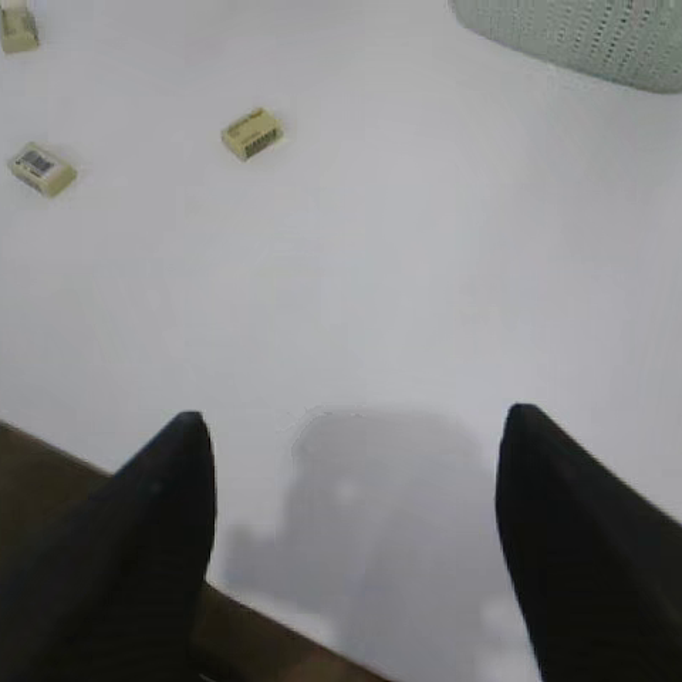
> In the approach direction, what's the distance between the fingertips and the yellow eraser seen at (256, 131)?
33.2 cm
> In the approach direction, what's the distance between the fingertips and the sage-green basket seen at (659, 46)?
35.9 cm
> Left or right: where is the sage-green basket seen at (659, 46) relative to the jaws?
right
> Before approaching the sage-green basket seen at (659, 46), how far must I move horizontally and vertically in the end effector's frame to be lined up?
19.2 cm to the right, 4.5 cm up
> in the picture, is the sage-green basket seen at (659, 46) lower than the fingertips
no
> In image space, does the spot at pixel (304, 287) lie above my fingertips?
yes
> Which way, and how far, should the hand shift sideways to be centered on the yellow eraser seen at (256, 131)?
5.7 cm to the left
